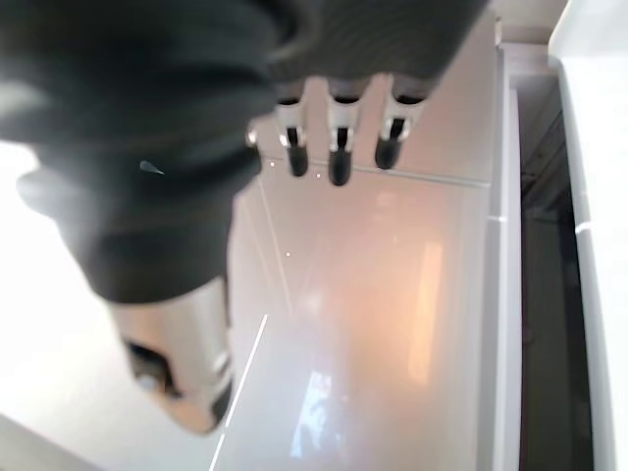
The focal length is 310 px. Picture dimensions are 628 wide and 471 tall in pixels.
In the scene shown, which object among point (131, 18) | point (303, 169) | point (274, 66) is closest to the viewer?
point (131, 18)

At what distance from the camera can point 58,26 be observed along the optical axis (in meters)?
0.04

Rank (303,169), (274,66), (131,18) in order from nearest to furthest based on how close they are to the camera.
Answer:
(131,18) → (274,66) → (303,169)

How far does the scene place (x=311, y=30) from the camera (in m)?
0.06

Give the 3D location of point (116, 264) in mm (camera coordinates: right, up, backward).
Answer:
(-38, -3, -64)

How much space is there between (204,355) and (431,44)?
98 millimetres

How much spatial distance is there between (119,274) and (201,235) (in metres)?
0.02

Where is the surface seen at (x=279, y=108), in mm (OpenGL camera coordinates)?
(-9, 66, -145)

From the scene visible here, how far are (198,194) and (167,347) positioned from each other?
4.1 centimetres

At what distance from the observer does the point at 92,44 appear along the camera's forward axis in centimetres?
4.3

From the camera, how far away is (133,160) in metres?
0.05

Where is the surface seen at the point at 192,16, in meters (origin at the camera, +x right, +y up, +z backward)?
(-0.015, 0.034, -0.045)

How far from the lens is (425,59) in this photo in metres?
0.08

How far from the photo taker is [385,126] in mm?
156

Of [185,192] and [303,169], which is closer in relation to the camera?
[185,192]

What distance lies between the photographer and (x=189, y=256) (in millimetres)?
69

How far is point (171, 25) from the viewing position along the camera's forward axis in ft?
0.15

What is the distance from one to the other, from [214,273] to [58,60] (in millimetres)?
48

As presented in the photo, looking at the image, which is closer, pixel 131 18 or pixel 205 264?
pixel 131 18

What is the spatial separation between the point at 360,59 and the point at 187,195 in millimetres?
54

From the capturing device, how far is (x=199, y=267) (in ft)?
0.24
